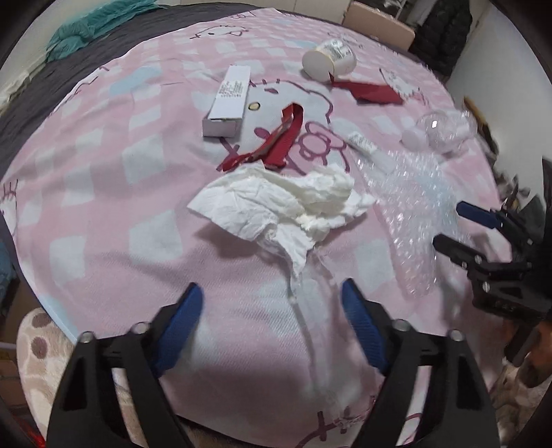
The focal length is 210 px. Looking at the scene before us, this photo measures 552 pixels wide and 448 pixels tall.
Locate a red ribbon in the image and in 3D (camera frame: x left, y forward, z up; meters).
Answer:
(279,137), at (-0.006, 0.173, 0.082)

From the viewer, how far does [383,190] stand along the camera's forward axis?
0.564ft

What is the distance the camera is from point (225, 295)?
0.11 meters

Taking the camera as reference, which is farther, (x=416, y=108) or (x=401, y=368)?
(x=416, y=108)

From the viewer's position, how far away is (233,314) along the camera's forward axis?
111 millimetres

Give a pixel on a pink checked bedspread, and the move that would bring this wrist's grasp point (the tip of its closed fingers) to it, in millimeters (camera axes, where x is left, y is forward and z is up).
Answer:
(103, 165), offset (143, -1, 90)

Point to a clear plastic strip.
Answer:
(306, 310)

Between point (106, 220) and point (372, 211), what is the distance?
20.3cm

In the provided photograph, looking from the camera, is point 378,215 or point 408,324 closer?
point 408,324

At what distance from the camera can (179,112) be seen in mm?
164

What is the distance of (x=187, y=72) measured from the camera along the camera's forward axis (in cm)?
20.6

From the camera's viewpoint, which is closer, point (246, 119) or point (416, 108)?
point (246, 119)

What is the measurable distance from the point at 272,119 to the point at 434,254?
197 millimetres

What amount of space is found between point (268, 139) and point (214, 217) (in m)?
0.10

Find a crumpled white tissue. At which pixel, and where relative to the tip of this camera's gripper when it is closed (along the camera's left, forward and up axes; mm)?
[286, 203], offset (-8, -9, 50)

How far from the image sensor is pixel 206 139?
0.16m

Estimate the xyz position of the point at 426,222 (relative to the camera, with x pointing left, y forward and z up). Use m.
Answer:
(-0.148, 0.165, 0.009)

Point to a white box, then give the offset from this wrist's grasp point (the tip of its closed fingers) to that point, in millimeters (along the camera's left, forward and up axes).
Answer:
[229, 100], offset (38, 27, 149)

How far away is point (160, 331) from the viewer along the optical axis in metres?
0.07

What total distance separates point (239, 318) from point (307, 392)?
0.206 feet

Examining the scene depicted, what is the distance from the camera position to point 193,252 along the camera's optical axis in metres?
0.12

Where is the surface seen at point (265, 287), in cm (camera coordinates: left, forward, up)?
(0.5, 12.1, -3.3)
